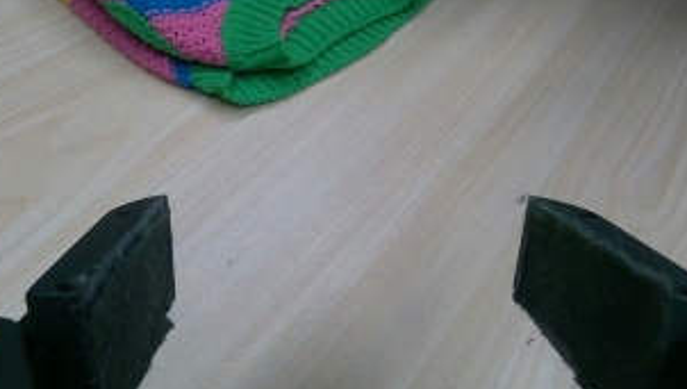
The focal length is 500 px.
Prompt: Tell me if the point at (92,251) is farther away than the garment located at (239,1).
(A) No (B) Yes
Response: A

Prompt: does the camera sit more than 100 millimetres from the point at (128,53)
(A) No (B) Yes
Response: B

Prompt: Along the viewing direction, how far away is the point at (408,383)?
(A) 143 millimetres (B) 70 millimetres
Response: A

Prompt: depth from camera for the point at (592,203)
(A) 908 millimetres (B) 323 millimetres (C) 542 millimetres (D) 193 millimetres
Response: D

Prompt: Between the point at (599,340) and the point at (619,105), which is nearer the lens?
(A) the point at (619,105) (B) the point at (599,340)
Response: B

